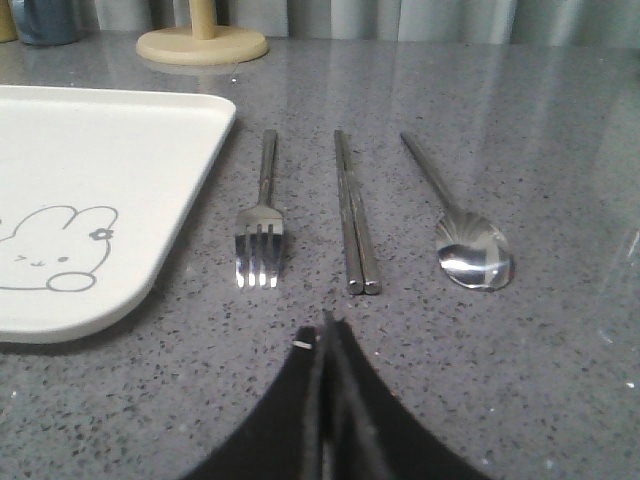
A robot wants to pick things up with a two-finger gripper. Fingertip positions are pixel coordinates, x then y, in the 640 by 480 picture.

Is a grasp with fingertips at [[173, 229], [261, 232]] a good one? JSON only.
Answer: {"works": false, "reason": "finger_hits_object"}

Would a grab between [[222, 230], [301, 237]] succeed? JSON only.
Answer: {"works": true}

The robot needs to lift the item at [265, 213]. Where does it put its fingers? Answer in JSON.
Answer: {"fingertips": [[215, 236], [304, 238]]}

